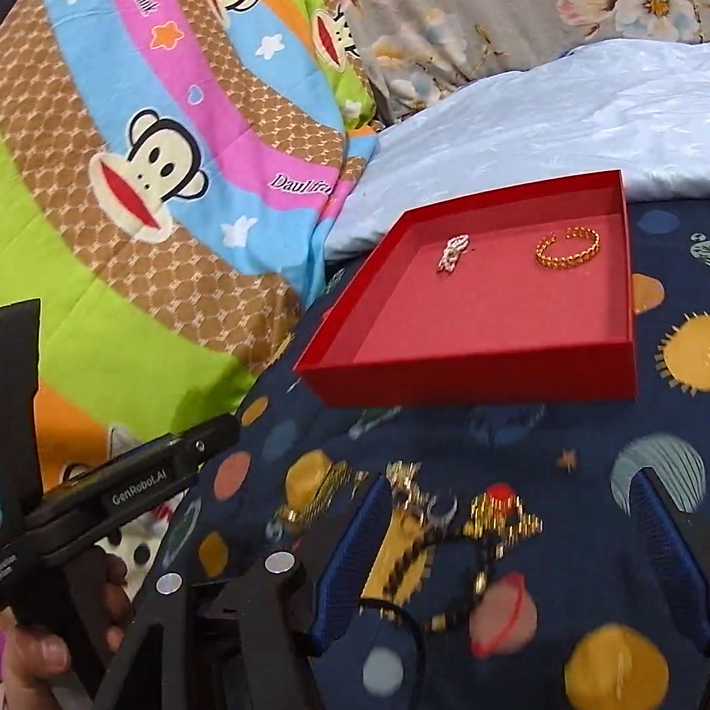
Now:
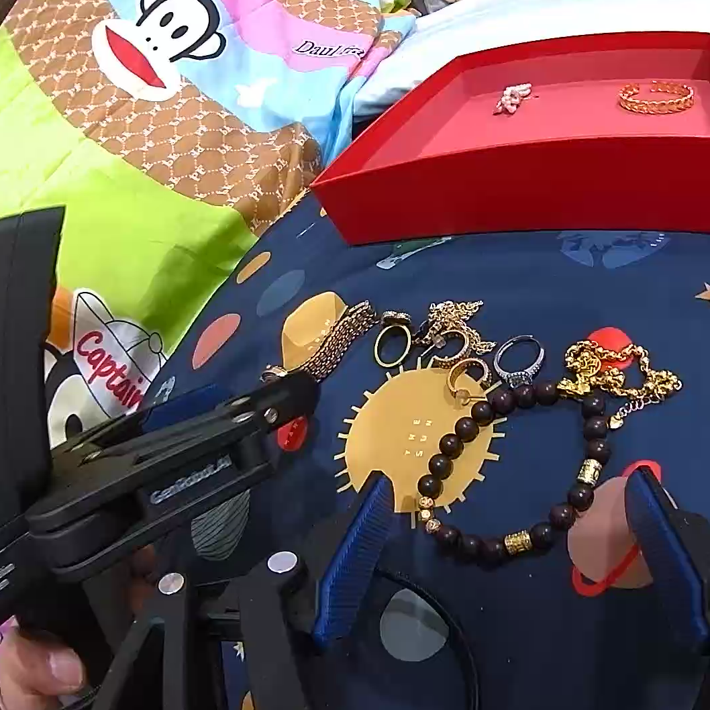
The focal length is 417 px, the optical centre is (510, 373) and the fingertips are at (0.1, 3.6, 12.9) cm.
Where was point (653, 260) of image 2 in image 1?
[530, 435]
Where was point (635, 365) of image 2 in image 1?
[514, 513]
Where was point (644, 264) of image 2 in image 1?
[523, 440]
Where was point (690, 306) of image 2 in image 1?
[552, 470]
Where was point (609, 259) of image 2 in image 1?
[499, 437]
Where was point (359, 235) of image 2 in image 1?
[334, 401]
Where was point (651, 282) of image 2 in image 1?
[527, 452]
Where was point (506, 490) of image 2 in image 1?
[433, 597]
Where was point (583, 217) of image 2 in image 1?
[486, 399]
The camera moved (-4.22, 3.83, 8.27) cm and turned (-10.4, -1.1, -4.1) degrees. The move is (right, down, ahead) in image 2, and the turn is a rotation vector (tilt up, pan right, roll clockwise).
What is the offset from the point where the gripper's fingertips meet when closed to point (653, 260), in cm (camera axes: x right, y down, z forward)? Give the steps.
In image 1: (530, 435)
Lens distortion: too large to triangulate
Estimated depth ≈ 15.6 cm
Right of the camera ≈ 5.7 cm
Down from the camera ≈ -4.6 cm
From the fingertips = (right, down, depth) − fingertips = (5.7, -4.6, 15.6) − (0.1, 3.6, 12.9) = (5.6, -8.2, 2.7) cm
If I closed now, would that point be between the fingertips? no
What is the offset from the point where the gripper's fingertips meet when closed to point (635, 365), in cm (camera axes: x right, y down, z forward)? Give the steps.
In image 1: (514, 513)
Lens distortion: small
Corrected for the turn = (514, 513) rotated by (10.4, 1.1, 4.1) degrees = (515, 433)
Disparity in x = 515 − 635 = -120 px
Pixels from centre = 515 − 510 = 5 px
Depth = (focal length × move right − pixels from centre × move ahead) / disparity = (417 × (-4.22) − 5 × 8.27) / (-120) = (-1759.74 − 41.35) / (-120) = -1801.09 / (-120) = 15.0 cm
Right of the camera ≈ 4.7 cm
Down from the camera ≈ -0.3 cm
From the fingertips = (right, down, depth) − fingertips = (4.7, -0.3, 15.0) − (0.1, 3.6, 12.9) = (4.6, -3.9, 2.1) cm
If I closed now, would that point be between the fingertips? no
